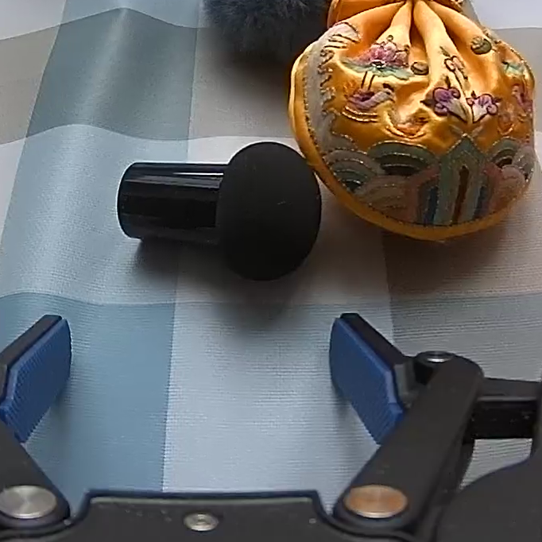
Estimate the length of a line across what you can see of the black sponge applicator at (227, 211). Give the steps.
True size ~ 5.8 cm
Opposite edges: (118, 211), (321, 211)
Size in the image = 321 - 118 = 203 px
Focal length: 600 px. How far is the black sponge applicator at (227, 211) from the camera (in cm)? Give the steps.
Depth = focal length * true size / size in the image = 600 * 5.8 / 203 = 17.1 cm
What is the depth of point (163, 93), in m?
0.22
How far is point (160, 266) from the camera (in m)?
0.18
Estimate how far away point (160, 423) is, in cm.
14.9
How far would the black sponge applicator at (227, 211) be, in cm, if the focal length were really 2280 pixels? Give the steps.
Depth = focal length * true size / size in the image = 2280 * 5.8 / 203 = 65.1 cm
